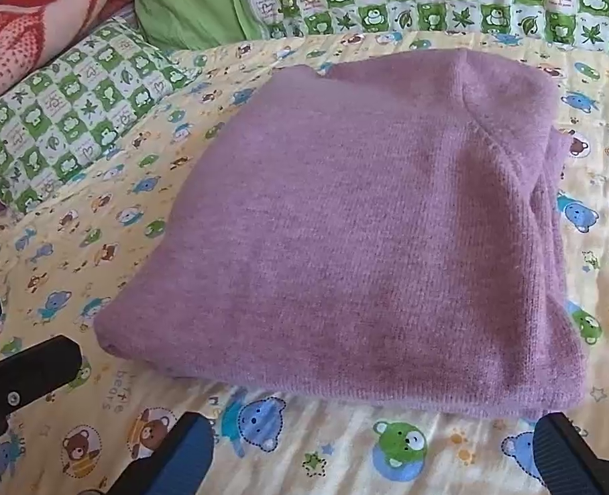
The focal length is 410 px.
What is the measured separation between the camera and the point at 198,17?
59.4 cm

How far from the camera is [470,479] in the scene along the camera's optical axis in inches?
5.26

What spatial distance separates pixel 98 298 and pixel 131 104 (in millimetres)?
359

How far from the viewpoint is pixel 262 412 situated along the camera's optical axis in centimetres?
18.0

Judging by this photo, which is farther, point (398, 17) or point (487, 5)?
point (398, 17)

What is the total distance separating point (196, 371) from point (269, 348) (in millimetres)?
39

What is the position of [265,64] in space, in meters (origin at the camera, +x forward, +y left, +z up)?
(0.520, 0.059, 0.247)

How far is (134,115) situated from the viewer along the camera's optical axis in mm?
548

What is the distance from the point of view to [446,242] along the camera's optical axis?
0.16 meters

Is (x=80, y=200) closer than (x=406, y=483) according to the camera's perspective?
No

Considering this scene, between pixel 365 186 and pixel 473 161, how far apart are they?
0.05 metres

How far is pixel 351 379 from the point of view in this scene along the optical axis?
0.15 meters

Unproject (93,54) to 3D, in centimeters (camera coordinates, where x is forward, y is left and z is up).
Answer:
(52.7, 33.2, 30.1)

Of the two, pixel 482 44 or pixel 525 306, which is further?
pixel 482 44

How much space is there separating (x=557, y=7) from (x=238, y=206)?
41.8 centimetres

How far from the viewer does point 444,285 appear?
15.0 centimetres

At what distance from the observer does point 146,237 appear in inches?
13.39

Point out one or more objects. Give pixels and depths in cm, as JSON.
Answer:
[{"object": "folded purple garment", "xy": [376, 233], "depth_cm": 17.5}]
